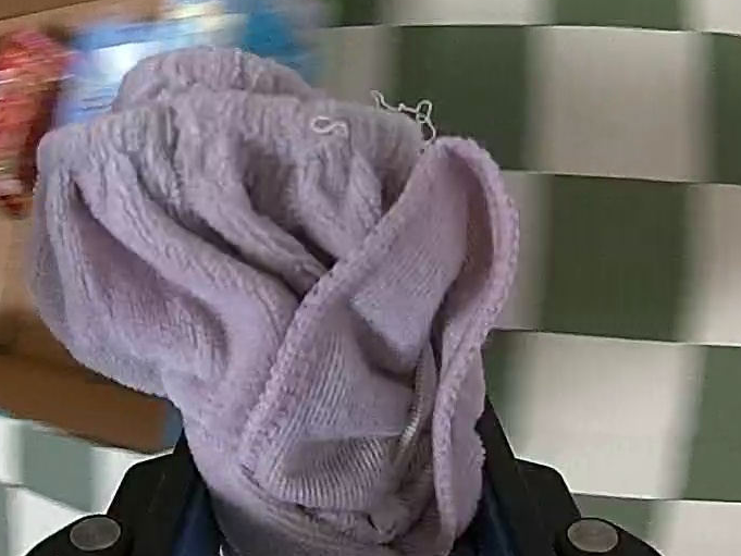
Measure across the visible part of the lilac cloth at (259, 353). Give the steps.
Physical size: about 6.5 cm
Endpoints: (48, 324), (483, 385)
Size in the image = sqrt((483 - 48)^2 + (385 - 324)^2) = 439 px
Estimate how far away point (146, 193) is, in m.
0.087
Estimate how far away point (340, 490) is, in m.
0.088
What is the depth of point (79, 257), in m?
0.087
